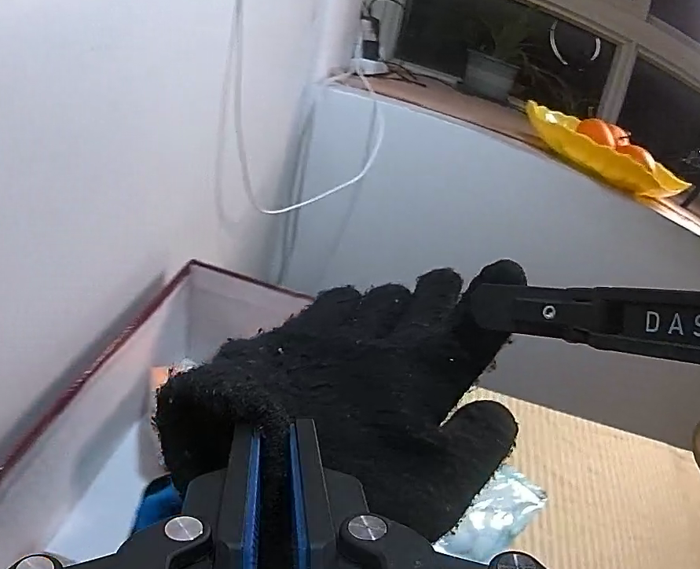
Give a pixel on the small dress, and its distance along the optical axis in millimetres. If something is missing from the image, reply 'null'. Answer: null
At what distance from the camera does the open red-edged box at pixel (x=64, y=439) appear? Roughly is fine. If something is missing from the image, reply 'null'. Answer: 223 mm
what is distance of the point at (x=12, y=426) to the camera
Roughly is fine. Answer: 193 mm
How far is the point at (x=238, y=482) located from the black knit glove at pixel (x=347, y=368)? Roughly is fine. If something is missing from the image, reply 'null'. Answer: 67 mm
